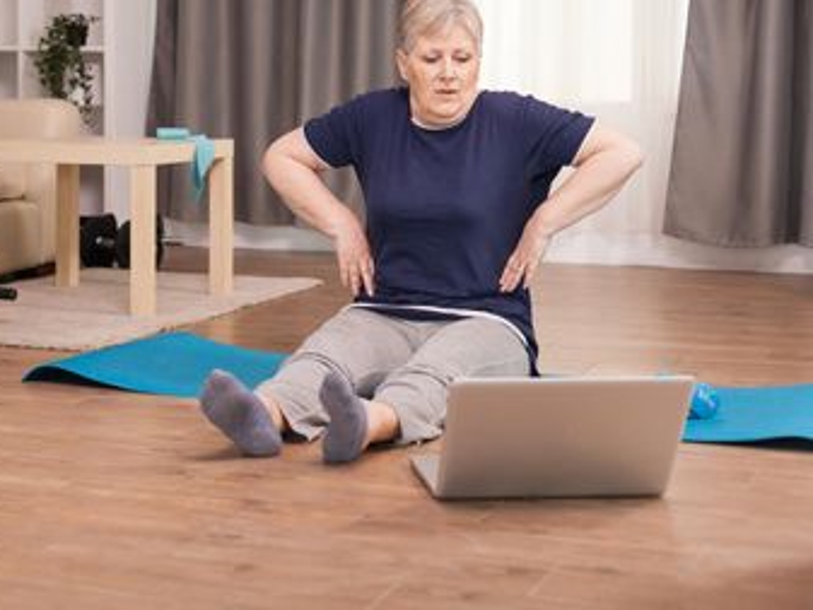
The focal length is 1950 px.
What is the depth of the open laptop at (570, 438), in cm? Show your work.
Edges: (412, 455), (678, 450)
True span ≈ 37.7 cm
Span in the image = sqrt((678 - 412)^2 + (455 - 450)^2) = 266 px
Distance = focal length * true span / span in the image = 1950 * 37.7 / 266 = 276.4 cm
